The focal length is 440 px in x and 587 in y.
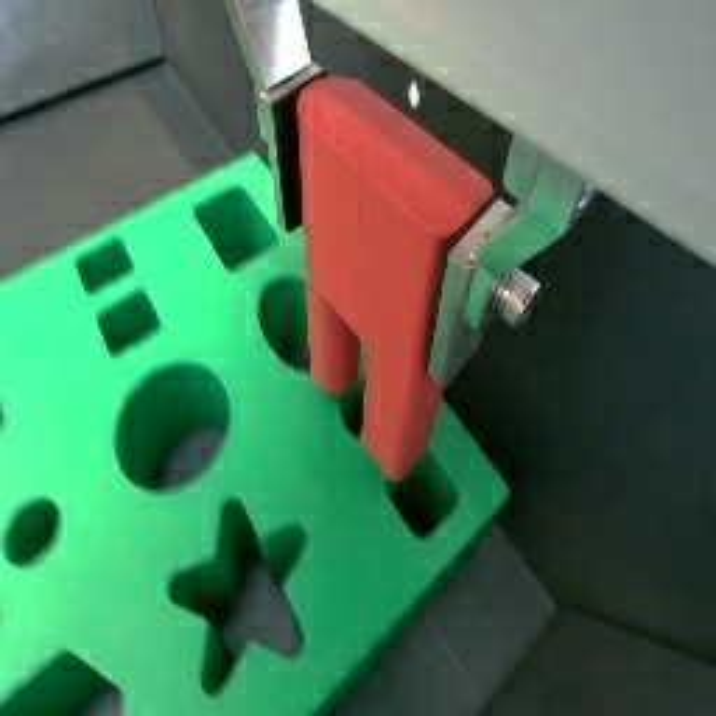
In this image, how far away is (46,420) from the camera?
20.2cm

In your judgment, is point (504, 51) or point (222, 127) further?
point (222, 127)

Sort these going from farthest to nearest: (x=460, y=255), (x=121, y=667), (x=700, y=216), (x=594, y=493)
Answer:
(x=594, y=493), (x=121, y=667), (x=460, y=255), (x=700, y=216)

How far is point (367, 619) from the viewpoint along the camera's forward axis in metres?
0.168

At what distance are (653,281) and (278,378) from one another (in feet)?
0.521

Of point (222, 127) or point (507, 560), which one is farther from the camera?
point (222, 127)

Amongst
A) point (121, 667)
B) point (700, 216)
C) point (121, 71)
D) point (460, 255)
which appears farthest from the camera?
point (121, 71)

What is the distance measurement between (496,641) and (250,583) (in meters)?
0.123

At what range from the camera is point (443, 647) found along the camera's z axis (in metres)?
0.210

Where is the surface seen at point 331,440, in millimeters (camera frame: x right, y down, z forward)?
(-9, 29, 202)

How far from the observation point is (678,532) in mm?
166

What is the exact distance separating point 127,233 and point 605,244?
9.80 inches

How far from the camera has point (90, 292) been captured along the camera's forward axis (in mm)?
260

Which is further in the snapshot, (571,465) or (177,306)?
(177,306)

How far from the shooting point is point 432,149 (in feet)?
0.392

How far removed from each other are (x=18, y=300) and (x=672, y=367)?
30.7 centimetres

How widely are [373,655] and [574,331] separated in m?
0.131

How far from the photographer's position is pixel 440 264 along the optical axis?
0.113 meters

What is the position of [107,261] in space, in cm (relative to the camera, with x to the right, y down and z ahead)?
(-14.6, -4.4, 26.1)

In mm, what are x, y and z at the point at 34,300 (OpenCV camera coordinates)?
(-170, -23, 234)

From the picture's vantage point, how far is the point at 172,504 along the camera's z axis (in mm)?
186

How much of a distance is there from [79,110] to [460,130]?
0.371 metres

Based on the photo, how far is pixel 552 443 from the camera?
201mm
